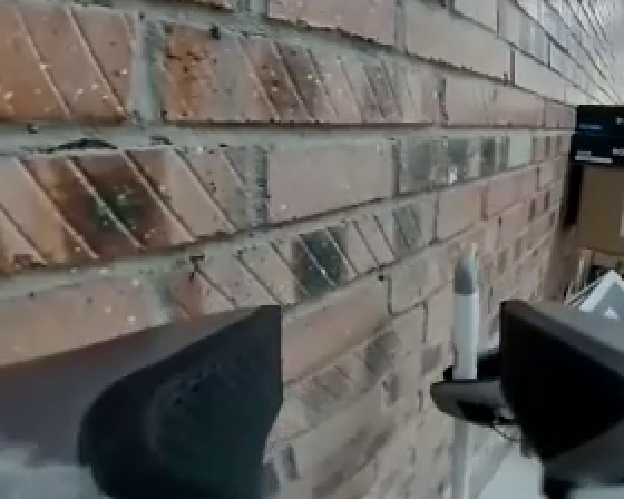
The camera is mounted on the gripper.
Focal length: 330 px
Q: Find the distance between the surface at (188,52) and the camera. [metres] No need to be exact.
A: About 0.14 metres
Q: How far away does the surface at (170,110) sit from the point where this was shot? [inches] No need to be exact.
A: About 6 inches
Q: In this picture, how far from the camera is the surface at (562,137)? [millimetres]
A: About 597 millimetres
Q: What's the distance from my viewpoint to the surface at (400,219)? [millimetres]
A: About 284 millimetres
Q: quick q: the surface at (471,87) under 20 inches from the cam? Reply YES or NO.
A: YES
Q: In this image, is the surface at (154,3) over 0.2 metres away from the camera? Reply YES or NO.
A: NO
